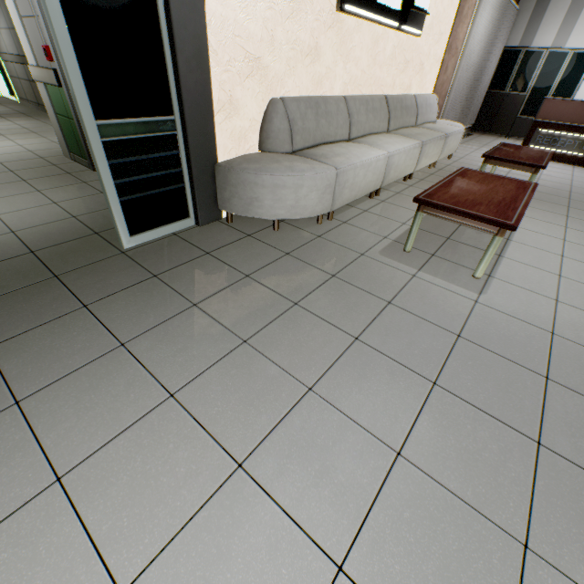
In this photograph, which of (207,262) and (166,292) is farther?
(207,262)

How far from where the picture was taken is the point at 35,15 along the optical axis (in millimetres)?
3293

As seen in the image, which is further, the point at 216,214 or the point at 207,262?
the point at 216,214

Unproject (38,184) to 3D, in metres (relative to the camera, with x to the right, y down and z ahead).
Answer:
(-3.12, -1.32, 3.60)

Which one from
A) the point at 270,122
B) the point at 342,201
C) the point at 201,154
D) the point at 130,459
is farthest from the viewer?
the point at 342,201

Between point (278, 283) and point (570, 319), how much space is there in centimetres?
220

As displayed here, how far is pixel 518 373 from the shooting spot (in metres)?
1.74

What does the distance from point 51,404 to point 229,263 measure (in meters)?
1.47

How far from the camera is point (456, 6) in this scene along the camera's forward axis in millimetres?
5363

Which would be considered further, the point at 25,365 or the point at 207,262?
the point at 207,262

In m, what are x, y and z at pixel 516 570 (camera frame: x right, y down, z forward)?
(0.79, 0.98, 1.03)

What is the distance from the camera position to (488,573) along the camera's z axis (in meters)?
1.02

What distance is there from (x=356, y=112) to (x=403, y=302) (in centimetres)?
299

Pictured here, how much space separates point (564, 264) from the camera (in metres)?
2.86

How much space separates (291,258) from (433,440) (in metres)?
1.72

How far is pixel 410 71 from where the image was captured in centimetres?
505

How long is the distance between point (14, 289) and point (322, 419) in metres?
2.26

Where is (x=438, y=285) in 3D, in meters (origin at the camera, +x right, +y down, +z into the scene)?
(1.22, -0.06, 2.42)

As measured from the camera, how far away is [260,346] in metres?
1.77

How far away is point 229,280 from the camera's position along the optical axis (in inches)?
89.9

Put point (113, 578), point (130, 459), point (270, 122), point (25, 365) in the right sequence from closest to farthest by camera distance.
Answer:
point (113, 578), point (130, 459), point (25, 365), point (270, 122)

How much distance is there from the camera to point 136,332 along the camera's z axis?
179 cm

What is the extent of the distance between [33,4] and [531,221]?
6310 millimetres
